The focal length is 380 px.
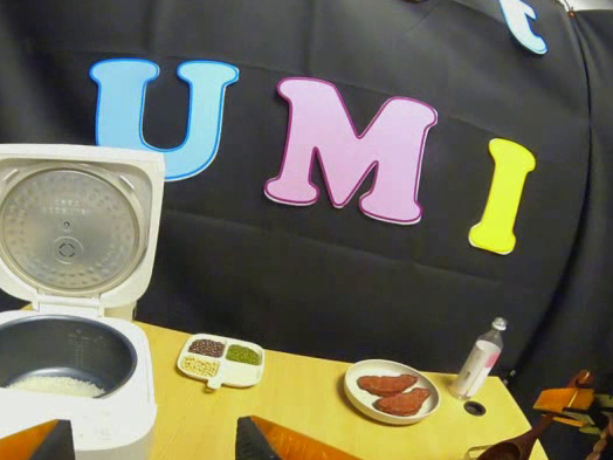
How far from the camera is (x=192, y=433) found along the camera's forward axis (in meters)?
0.45

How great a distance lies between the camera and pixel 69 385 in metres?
0.40

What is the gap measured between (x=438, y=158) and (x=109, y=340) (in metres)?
0.74

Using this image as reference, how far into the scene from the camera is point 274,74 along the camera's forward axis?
72.1 centimetres

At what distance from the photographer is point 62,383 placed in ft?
1.30

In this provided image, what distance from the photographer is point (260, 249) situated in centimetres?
77.8

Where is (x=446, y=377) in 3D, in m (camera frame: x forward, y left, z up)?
(0.815, -0.379, -0.374)

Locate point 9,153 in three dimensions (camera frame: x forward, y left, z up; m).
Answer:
(0.317, 0.322, 0.110)

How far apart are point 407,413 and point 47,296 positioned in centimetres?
64.6

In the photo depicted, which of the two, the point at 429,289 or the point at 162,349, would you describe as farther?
the point at 429,289

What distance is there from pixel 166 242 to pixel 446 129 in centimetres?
68.9

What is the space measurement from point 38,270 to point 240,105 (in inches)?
20.88

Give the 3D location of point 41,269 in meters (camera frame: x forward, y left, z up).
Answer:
(0.400, 0.345, -0.058)

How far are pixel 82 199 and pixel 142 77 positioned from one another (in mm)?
446

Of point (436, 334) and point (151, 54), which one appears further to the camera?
point (436, 334)

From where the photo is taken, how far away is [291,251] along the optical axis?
78.5 cm

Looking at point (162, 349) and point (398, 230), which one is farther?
point (398, 230)

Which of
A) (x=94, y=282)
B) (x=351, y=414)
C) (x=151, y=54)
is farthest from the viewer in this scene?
(x=151, y=54)

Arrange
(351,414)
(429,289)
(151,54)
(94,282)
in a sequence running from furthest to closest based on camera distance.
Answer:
(429,289) > (151,54) > (351,414) > (94,282)

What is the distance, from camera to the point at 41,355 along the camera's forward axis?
392 millimetres

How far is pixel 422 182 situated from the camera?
30.99 inches

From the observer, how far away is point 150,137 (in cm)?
70.5

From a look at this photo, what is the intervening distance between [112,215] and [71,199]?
57 mm
